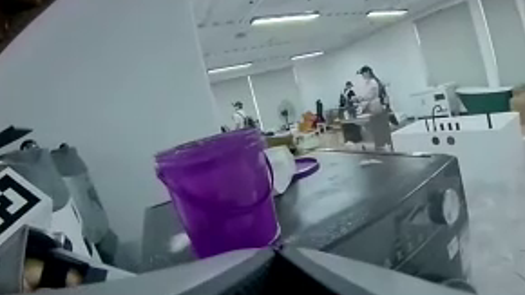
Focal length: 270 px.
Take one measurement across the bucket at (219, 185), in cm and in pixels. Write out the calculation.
Real size ≈ 13.6 cm
Edge pixels: (175, 205), (272, 184)
Size in pixels = √((272 − 175)² + (205 − 184)²) = 99 px
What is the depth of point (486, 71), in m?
4.320
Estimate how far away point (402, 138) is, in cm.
317.3
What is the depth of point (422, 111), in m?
4.771
